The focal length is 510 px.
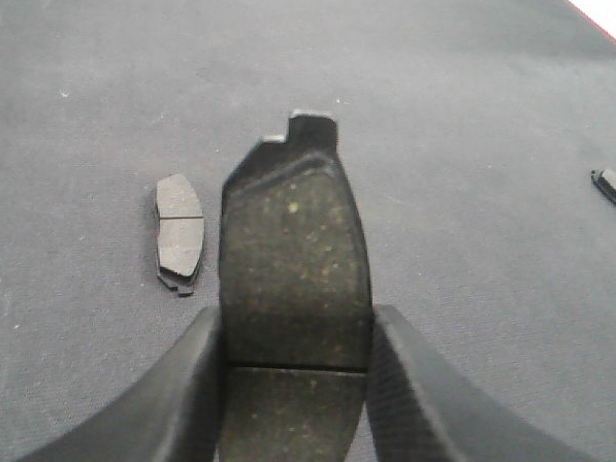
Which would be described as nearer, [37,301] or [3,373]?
[3,373]

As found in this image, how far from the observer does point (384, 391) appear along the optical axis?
10.5cm

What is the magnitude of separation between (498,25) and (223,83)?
21.05 inches

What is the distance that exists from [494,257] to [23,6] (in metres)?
0.55

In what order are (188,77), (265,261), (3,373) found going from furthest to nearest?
(188,77), (3,373), (265,261)

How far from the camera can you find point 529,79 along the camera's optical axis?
729mm

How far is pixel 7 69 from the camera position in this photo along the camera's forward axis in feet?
1.54

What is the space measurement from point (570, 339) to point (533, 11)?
2.342 feet

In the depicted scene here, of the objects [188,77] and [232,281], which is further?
[188,77]

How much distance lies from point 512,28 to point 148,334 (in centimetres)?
78.3

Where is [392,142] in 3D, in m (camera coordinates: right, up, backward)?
(0.090, 0.095, -0.544)

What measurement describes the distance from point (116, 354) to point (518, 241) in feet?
1.21

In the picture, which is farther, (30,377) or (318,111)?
(318,111)

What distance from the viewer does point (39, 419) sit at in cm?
29.0

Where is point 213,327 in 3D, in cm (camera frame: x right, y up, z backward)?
(-2.1, -2.1, -11.2)

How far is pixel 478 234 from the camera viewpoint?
0.48 m

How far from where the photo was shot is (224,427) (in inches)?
4.76

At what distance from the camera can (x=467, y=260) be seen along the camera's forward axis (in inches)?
17.96

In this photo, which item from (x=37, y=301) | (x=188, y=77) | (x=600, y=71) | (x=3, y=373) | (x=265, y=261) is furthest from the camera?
(x=600, y=71)

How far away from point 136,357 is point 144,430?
272 mm

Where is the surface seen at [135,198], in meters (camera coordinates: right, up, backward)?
(-0.139, 0.026, -0.406)

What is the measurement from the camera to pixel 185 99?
1.657ft

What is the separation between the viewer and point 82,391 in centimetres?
30.5
